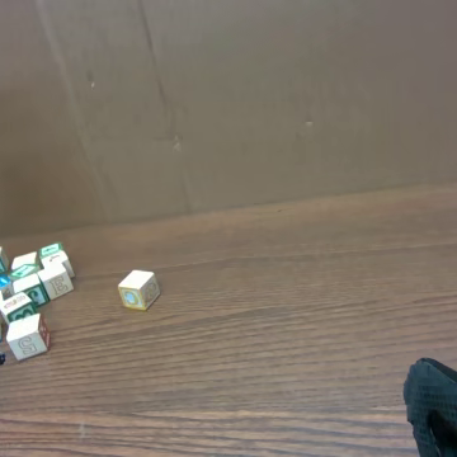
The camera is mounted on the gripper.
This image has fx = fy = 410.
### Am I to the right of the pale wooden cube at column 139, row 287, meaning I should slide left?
yes

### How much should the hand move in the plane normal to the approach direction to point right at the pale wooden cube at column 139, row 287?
Shift 7.6 cm to the left and 16.6 cm down.

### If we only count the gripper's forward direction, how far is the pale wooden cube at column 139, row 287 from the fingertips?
29.5 cm or so.

